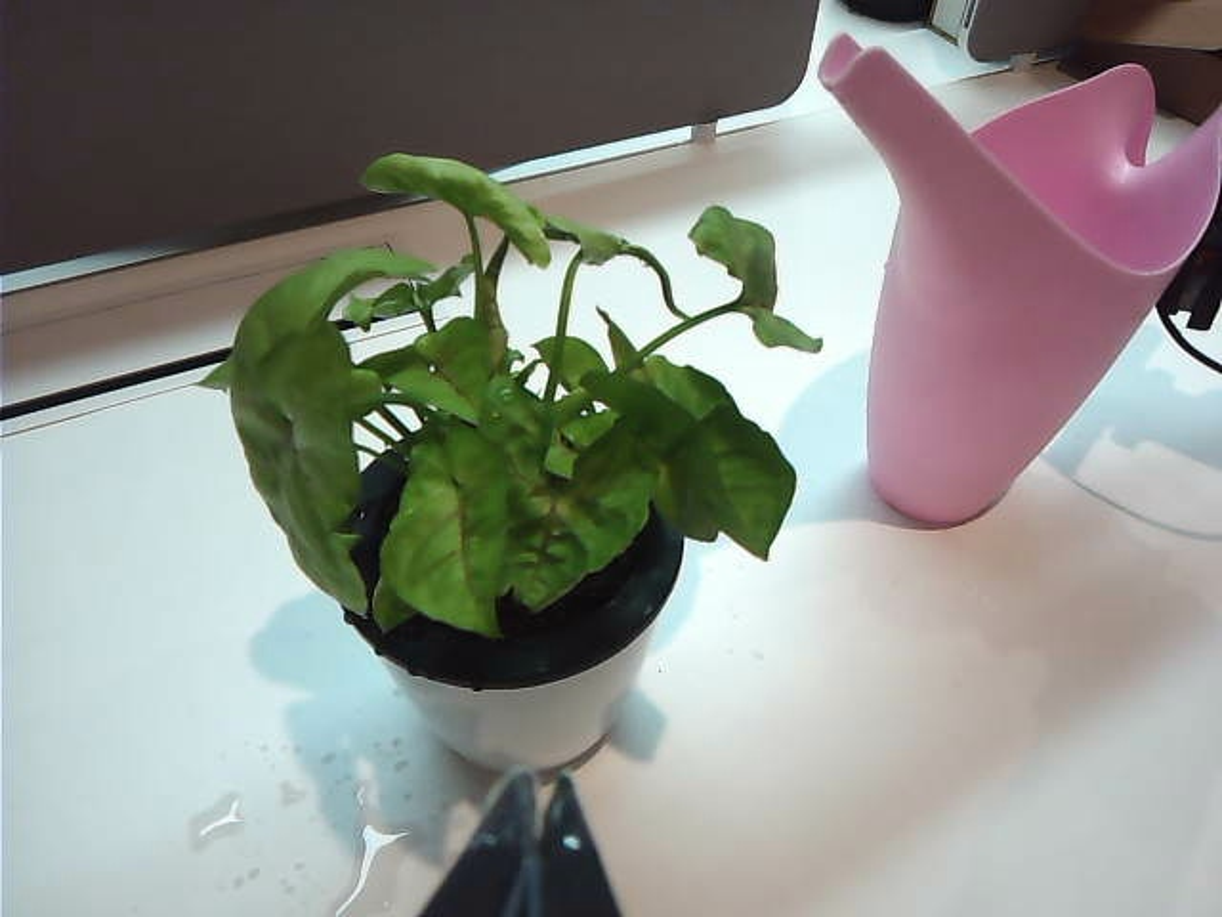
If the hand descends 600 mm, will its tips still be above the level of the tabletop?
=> no
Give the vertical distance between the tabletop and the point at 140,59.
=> Its height is 152 mm.
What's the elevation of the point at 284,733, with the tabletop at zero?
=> Its height is 0 mm.
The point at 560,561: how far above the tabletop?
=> Its height is 190 mm.
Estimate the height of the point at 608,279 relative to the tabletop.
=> Its height is 0 mm.
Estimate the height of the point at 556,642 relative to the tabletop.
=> Its height is 126 mm.
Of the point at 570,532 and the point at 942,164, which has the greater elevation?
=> The point at 942,164 is higher.
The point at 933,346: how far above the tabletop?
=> It's 135 mm up.
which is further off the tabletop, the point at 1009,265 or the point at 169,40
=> It's the point at 1009,265.
